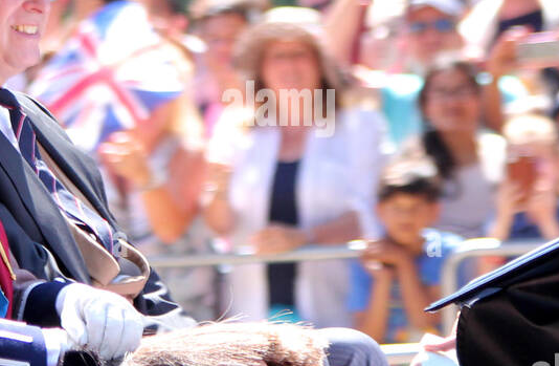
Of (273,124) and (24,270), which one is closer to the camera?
(24,270)

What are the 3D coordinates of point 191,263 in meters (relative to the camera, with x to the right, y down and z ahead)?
(-0.27, 0.25, 10.10)

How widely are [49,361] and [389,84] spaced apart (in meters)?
5.26

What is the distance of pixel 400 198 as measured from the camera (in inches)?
394

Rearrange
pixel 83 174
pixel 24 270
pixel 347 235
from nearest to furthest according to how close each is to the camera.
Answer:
pixel 24 270 < pixel 83 174 < pixel 347 235

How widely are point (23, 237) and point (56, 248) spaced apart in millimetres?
170

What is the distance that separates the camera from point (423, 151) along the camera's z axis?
10258 millimetres

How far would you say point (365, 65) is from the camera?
11138 millimetres

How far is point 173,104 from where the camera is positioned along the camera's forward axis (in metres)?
10.7

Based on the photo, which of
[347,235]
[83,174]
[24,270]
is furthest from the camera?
[347,235]

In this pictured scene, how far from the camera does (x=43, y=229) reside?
6.49m

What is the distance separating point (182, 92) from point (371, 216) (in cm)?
98

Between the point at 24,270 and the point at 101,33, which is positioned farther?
the point at 101,33

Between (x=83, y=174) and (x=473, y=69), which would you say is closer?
(x=83, y=174)

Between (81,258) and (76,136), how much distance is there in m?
3.92

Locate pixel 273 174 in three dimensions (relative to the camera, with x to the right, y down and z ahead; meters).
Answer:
(-0.02, -0.03, 10.32)

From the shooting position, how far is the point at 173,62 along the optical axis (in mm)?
11021

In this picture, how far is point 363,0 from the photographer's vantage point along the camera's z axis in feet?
37.8

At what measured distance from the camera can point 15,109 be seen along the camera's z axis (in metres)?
7.04

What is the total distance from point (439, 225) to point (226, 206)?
776 mm

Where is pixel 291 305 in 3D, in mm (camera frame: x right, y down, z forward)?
(37, 380, 10089)

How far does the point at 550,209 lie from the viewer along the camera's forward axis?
10.3 m

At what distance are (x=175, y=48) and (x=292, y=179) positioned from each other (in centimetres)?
111
